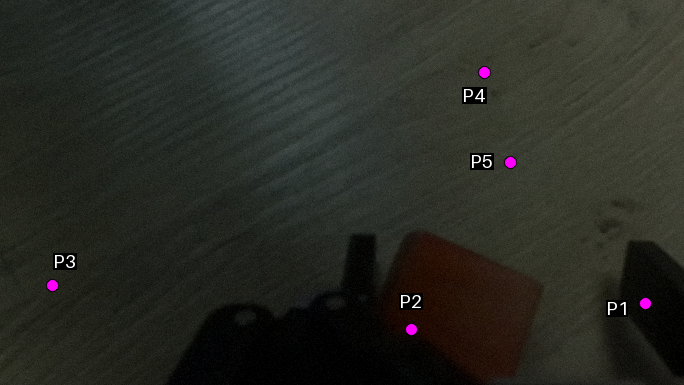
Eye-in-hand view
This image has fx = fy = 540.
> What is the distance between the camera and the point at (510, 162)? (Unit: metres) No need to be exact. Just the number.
0.20
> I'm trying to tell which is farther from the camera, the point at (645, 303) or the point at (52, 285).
point at (52, 285)
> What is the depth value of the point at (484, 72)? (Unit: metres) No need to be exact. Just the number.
0.20
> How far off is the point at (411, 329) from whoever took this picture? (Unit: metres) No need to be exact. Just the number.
0.16
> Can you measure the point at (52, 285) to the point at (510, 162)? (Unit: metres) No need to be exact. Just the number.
0.17
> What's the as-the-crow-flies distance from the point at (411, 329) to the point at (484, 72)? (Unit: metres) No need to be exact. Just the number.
0.10
